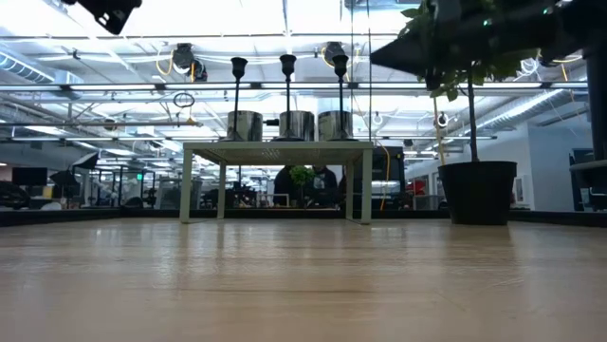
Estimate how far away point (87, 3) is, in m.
0.376
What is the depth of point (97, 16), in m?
0.420
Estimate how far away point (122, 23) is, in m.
0.453
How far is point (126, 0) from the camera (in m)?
0.364
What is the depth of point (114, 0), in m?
0.366
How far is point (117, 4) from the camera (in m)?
0.374
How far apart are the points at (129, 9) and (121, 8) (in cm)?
1.1
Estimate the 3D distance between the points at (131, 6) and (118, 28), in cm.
4.0
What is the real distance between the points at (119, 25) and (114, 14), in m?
0.016
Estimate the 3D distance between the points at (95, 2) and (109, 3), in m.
0.018
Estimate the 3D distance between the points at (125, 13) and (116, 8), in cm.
1.5
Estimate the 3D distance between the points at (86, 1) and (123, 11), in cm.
8.3
